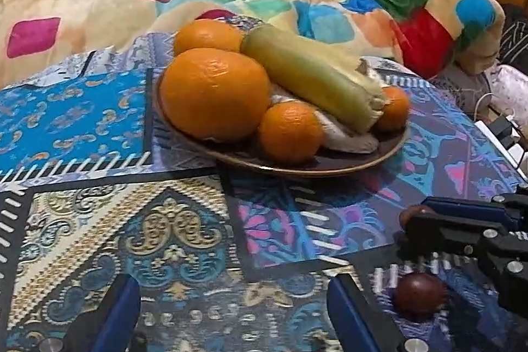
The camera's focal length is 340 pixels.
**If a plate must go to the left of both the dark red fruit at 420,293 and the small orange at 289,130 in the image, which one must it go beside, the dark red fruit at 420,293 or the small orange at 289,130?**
The small orange

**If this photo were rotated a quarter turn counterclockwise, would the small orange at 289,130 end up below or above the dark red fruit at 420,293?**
Below

